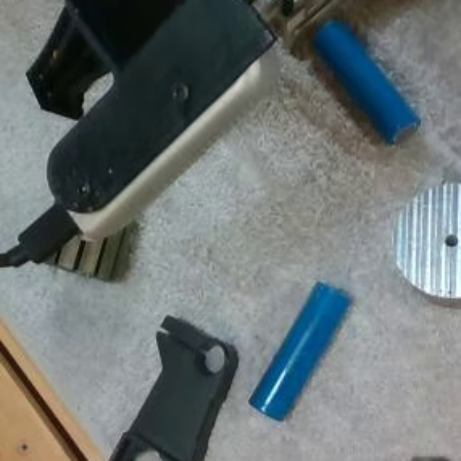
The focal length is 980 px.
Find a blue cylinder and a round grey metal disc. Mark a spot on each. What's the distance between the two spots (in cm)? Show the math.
Blue cylinder: pixel (342, 52), depth: about 46.0 cm
Round grey metal disc: pixel (453, 232), depth: about 41.3 cm
Difference in the image plane: about 9.4 cm
Depth difference = 46.0 - 41.3 = 4.7 cm
Straight-line distance = sqrt(difference in the image plane^2 + depth difference^2) = sqrt(9.4^2 + 4.7^2) = 10.5 cm
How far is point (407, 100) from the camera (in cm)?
45.9
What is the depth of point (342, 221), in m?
0.459
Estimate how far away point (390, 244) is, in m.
0.450
